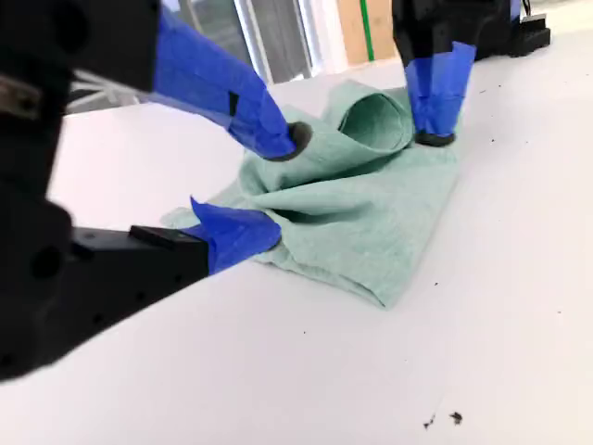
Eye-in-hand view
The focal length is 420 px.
pixel column 374, row 293 further than 8.5 cm from cam
Answer in JSON.
Answer:
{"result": true}
Is the gap between the camera and pixel column 309, row 286 smaller than 50 cm? Answer in JSON.
Answer:
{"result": true}
Kindly provide the distance between pixel column 374, row 293 and pixel column 309, row 286. [centimetres] No need to be exact. Answer in JSON.
Answer:
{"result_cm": 3}
What depth would a depth sensor at the camera report for pixel column 299, row 249, in centimetres? No need to be exact. Answer in JSON.
Answer:
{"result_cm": 20}
